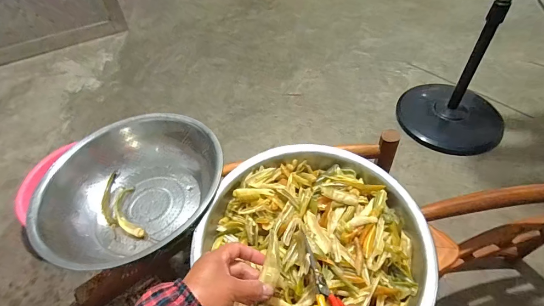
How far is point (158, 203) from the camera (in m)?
0.570
